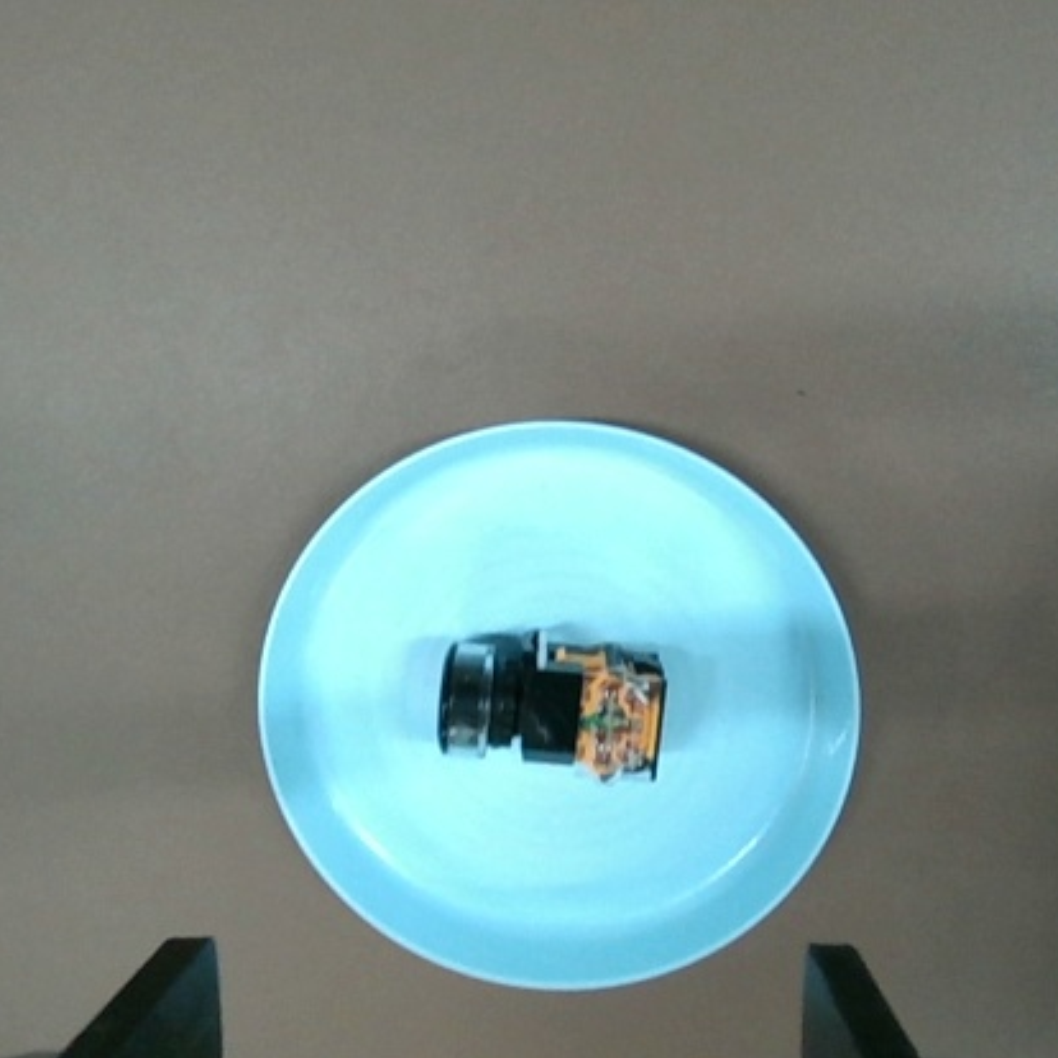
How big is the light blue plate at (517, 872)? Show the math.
Actual size ≈ 18.6 cm
Edges: (259, 705), (857, 705)
Size in the image = 857 - 259 = 598 px
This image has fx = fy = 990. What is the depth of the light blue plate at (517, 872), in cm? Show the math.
Distance = focal length × actual size / size in the image = 990 × 18.6 / 598 = 30.8 cm
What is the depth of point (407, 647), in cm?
31.7
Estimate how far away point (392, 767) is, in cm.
32.8
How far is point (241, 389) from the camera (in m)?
0.30
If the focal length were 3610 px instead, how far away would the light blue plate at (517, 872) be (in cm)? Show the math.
Distance = focal length × actual size / size in the image = 3610 × 18.6 / 598 = 112.3 cm
